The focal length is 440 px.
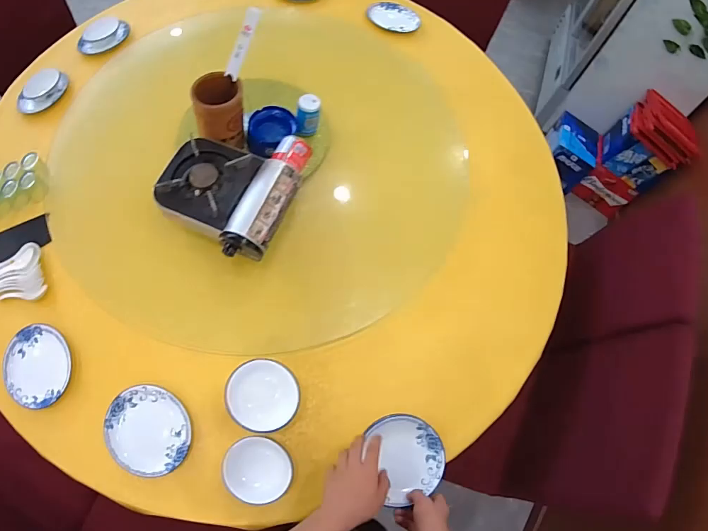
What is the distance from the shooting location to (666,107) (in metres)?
1.395

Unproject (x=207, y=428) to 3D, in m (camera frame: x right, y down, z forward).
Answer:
(-0.250, 0.277, 0.685)

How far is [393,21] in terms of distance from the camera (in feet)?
3.817

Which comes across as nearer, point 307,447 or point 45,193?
point 307,447

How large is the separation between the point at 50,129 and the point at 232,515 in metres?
0.984

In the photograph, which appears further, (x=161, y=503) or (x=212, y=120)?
(x=212, y=120)

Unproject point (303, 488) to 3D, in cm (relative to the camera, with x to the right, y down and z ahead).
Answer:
(-8.3, 37.8, 67.3)

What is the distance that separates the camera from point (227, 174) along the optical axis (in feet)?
2.502

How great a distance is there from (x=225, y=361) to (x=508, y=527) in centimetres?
130.2

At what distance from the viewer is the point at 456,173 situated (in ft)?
2.825

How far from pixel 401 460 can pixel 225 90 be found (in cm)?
73.7

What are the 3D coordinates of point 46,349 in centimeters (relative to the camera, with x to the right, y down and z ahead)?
(-57.3, 14.7, 65.8)

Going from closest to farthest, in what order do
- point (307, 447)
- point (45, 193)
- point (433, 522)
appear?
point (433, 522) < point (307, 447) < point (45, 193)

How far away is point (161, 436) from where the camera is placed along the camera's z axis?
2.151ft

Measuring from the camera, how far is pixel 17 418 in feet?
1.955

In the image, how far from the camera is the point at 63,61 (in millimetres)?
956

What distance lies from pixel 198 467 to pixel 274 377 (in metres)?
0.224

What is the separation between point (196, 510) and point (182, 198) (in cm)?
55.1

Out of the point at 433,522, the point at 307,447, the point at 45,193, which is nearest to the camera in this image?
the point at 433,522

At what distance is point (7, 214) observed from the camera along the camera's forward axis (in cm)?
75.7

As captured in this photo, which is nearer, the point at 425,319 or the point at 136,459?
the point at 136,459

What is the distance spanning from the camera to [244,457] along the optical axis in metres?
0.631

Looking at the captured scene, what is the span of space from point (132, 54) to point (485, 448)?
55.27 inches
